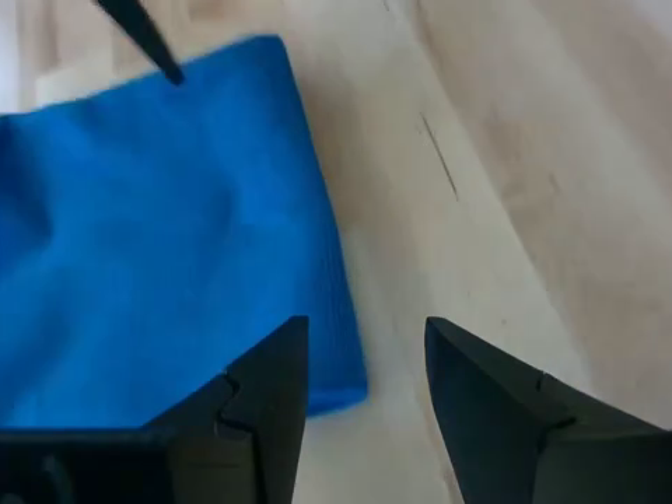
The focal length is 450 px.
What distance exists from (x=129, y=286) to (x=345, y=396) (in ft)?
0.269

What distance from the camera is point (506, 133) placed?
155mm

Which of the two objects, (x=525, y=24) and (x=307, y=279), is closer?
(x=307, y=279)

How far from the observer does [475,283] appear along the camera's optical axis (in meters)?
0.139

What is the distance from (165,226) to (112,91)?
67mm

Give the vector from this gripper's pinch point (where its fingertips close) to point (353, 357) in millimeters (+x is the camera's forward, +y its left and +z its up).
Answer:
(21, 3, -10)

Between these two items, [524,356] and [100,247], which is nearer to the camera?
[524,356]

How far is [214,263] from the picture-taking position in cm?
15.0

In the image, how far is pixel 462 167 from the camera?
0.154 meters

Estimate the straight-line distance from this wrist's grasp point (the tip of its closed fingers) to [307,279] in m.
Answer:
0.034

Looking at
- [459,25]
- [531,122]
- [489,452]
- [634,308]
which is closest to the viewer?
[489,452]

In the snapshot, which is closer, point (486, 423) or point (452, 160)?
point (486, 423)

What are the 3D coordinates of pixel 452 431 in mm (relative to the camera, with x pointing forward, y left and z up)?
(87, -23, -35)

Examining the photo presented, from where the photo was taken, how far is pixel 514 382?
0.233 ft

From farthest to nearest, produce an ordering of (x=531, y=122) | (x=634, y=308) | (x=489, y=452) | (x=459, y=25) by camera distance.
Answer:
(x=459, y=25) → (x=531, y=122) → (x=634, y=308) → (x=489, y=452)

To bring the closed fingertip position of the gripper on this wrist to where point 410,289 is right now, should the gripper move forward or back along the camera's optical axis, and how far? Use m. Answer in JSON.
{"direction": "forward", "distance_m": 0.033}

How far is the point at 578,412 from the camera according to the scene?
6.2 centimetres

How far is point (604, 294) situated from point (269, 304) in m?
0.097

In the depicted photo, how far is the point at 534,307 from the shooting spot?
5.23 inches

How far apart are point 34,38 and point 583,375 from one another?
0.295 meters

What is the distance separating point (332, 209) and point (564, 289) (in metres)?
0.077

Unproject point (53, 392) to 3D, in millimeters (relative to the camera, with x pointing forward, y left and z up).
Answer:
(139, 89, -44)

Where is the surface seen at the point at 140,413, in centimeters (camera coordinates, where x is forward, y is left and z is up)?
(13.3, 5.9, -4.8)

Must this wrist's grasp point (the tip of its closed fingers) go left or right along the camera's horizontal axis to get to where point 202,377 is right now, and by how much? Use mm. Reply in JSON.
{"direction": "left", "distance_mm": 48}

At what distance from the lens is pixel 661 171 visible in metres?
0.139

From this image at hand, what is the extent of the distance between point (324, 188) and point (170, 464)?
12.4cm

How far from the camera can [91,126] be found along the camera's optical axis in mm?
175
